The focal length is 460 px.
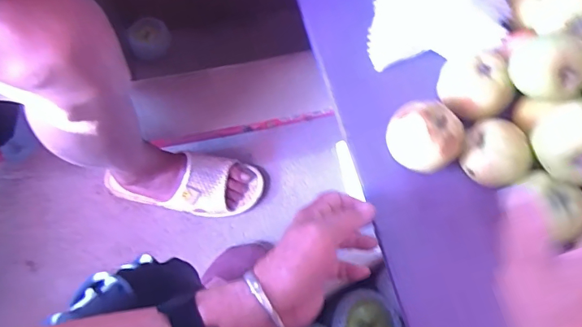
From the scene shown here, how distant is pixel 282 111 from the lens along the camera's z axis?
2.403ft

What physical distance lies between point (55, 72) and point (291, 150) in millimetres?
550

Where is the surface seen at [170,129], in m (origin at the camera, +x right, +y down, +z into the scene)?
(-0.195, -0.055, 0.750)

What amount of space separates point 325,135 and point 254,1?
0.931 feet

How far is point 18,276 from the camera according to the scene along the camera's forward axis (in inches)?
31.53

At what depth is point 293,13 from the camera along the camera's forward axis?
2.904 feet

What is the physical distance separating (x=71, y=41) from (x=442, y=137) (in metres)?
0.317

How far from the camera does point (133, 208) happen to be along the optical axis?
84.4 centimetres

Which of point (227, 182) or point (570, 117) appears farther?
point (227, 182)

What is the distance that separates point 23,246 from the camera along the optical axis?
808 millimetres

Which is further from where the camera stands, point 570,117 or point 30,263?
point 30,263

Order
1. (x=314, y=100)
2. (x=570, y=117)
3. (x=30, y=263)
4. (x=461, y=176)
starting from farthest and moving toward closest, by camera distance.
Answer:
(x=30, y=263) > (x=314, y=100) > (x=461, y=176) > (x=570, y=117)

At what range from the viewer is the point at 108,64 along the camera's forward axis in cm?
41.3

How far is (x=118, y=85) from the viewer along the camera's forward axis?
1.397 ft

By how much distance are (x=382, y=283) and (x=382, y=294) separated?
14 mm

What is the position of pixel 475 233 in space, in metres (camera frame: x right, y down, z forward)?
(0.169, 0.064, 0.424)

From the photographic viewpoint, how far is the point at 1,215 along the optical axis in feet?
2.710

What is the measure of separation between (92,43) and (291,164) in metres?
0.525

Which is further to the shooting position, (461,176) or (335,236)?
(461,176)

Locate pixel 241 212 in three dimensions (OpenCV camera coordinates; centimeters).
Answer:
(-8.9, 8.9, 84.0)

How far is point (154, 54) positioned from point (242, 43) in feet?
0.574

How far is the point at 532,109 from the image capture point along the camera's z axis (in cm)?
42.7

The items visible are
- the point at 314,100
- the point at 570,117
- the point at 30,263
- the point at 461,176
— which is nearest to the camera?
the point at 570,117
